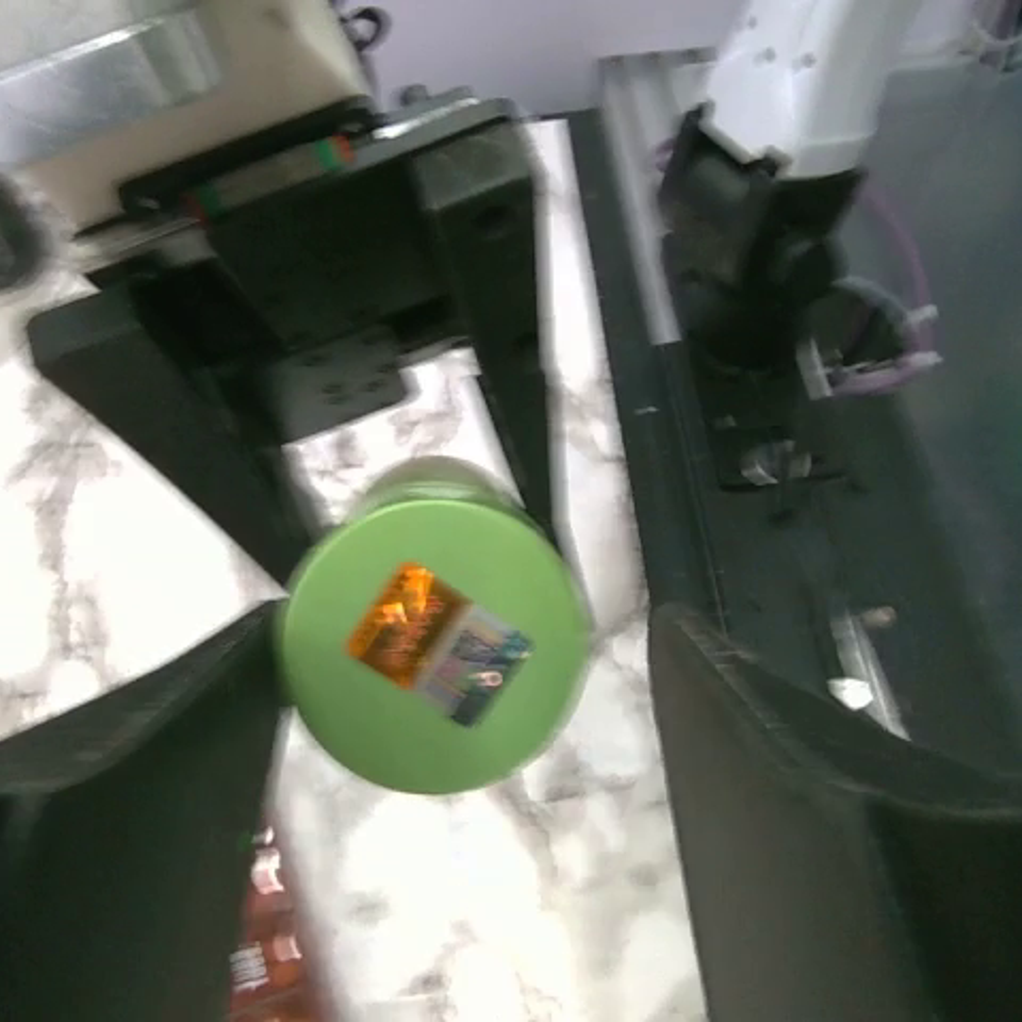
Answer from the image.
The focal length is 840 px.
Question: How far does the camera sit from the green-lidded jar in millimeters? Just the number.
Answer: 134

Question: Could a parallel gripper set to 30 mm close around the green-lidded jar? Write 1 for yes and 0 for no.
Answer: 0

